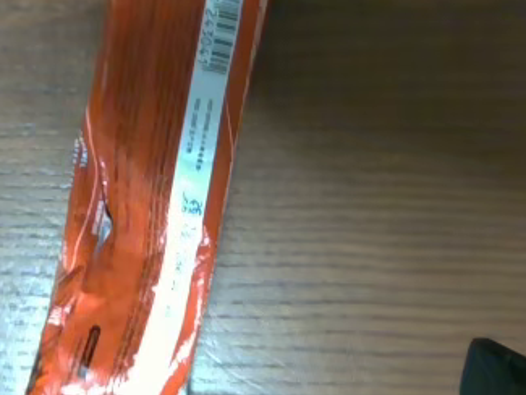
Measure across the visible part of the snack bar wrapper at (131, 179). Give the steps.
True size ≈ 4.5 cm
Edge pixels: (75, 167), (223, 199)
Size in the image = √((223 - 75)² + (199 - 167)²) = 151 px
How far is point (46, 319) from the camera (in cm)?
16.1
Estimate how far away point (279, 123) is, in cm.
15.3
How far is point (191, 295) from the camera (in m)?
0.158
